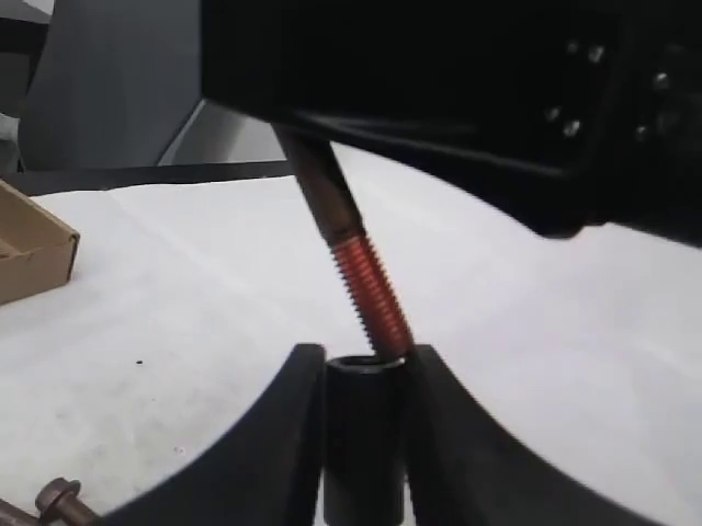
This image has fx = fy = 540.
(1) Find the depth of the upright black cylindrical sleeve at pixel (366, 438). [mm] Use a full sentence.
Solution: The upright black cylindrical sleeve at pixel (366, 438) appears at a camera distance of 102 millimetres.
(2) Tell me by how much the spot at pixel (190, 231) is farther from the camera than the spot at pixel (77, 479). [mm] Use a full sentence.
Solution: The additional distance from the camera to the spot at pixel (190, 231), beyond the spot at pixel (77, 479), is 259 millimetres.
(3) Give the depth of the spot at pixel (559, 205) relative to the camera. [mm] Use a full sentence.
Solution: The camera sees the spot at pixel (559, 205) at a depth of 91 millimetres.
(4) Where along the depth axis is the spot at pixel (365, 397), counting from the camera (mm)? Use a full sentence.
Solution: Measured from the camera, the spot at pixel (365, 397) is 103 millimetres away.
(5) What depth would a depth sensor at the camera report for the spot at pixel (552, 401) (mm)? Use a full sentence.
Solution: The spot at pixel (552, 401) is at a depth of 448 millimetres.
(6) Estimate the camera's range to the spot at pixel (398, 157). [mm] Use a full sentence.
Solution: From the look of it, the spot at pixel (398, 157) is 94 millimetres from the camera.
